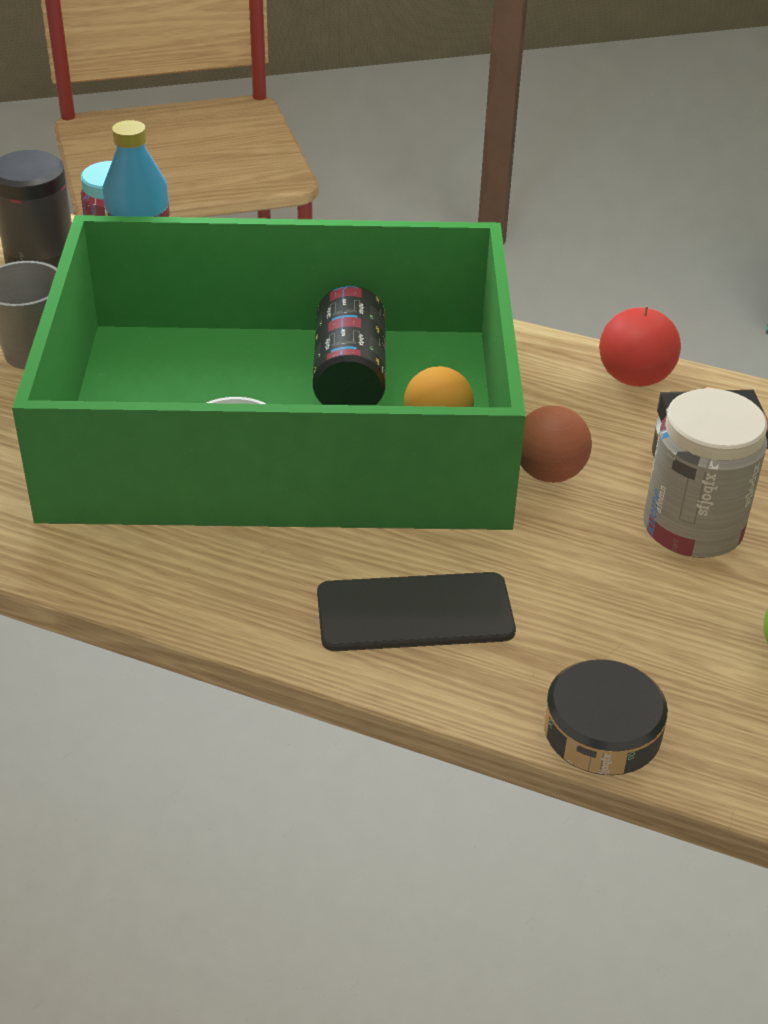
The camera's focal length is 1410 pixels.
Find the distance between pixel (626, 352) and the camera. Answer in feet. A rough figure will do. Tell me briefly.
About 4 ft.

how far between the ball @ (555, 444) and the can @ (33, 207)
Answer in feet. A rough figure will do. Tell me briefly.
2 ft

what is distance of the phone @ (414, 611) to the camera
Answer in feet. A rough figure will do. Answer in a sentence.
It's about 4 ft away.

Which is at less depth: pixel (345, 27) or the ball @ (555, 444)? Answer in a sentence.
It's the ball @ (555, 444).

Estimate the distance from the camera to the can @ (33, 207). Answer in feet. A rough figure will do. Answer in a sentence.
Its depth is about 5 ft.

